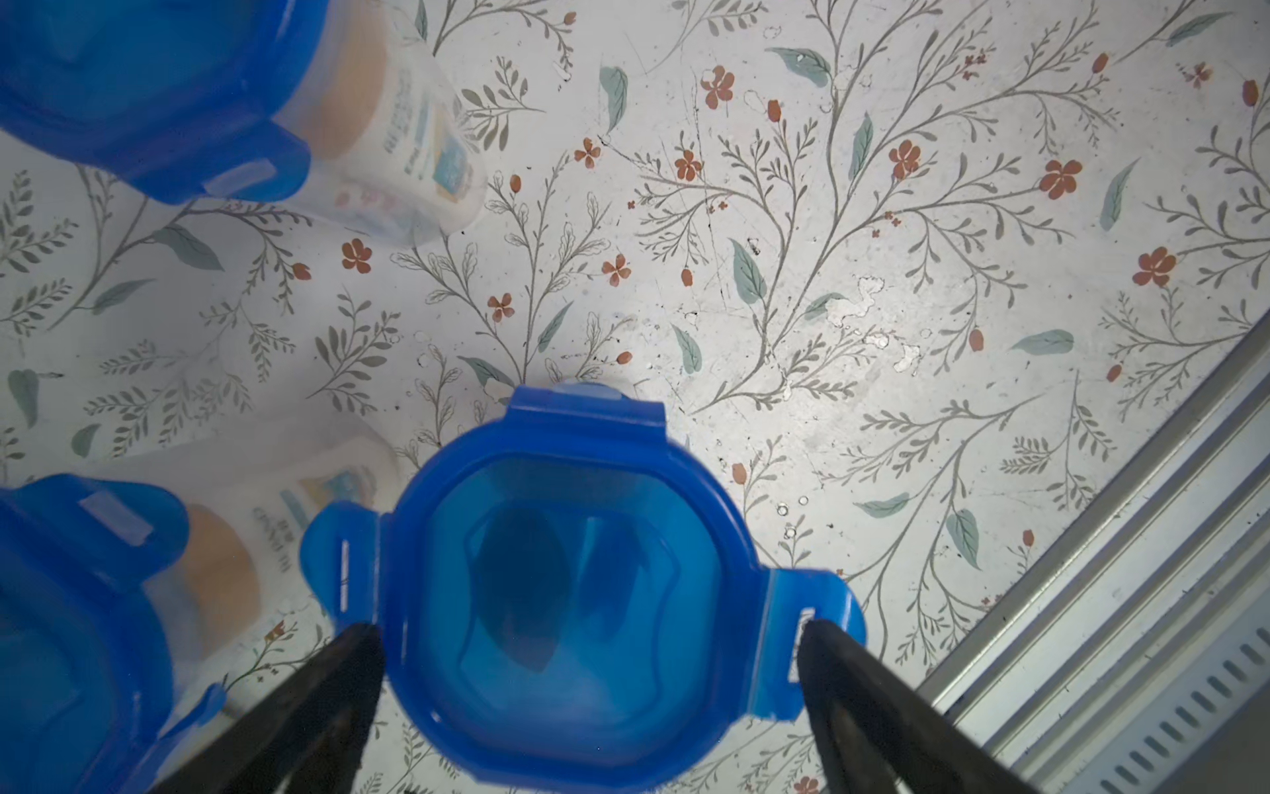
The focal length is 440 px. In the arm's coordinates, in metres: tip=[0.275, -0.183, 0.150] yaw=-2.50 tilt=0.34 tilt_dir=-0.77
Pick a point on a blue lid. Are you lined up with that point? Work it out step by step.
Blue lid: pixel (90, 536)
Where the gripper would land: (619, 455)
Error right in the picture ≈ -0.124 m
Error up in the picture ≈ 0.016 m, ignoring height (the point only appears below the landing spot because of the viewpoint)
Picture right, in the arm's axes = (cos(yaw), sin(yaw)) = (cos(-2.50), sin(-2.50)) = (-0.801, -0.598)
Picture up, in the arm's axes = (-sin(yaw), cos(yaw)) = (0.598, -0.801)
Move = error right × picture right + error up × picture up = -0.124 × (-0.801, -0.598) + 0.016 × (0.598, -0.801) = (0.109, 0.061) m
New position = tip + move = (0.275, -0.183) + (0.109, 0.061) = (0.384, -0.122) m
Distance to move = √(0.109² + 0.061²) = 0.125 m
Lined up (within 0.02 m)? 0.125 ≥ 0.02, so no
